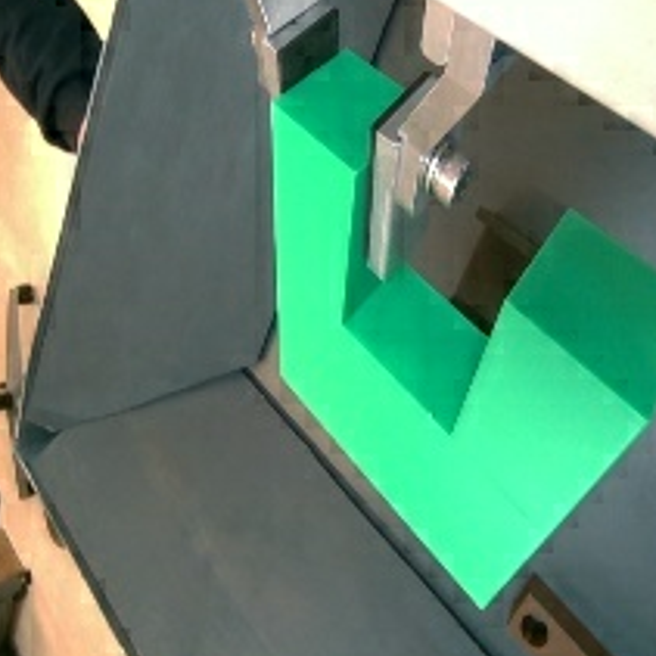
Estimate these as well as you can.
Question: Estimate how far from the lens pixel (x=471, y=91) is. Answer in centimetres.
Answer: 11

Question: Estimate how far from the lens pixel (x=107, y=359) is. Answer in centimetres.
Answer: 49

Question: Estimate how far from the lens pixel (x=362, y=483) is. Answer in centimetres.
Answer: 46

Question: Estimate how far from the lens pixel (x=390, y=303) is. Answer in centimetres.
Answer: 16

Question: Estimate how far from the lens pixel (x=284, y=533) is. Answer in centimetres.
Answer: 45

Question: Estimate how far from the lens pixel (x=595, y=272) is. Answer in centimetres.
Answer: 11

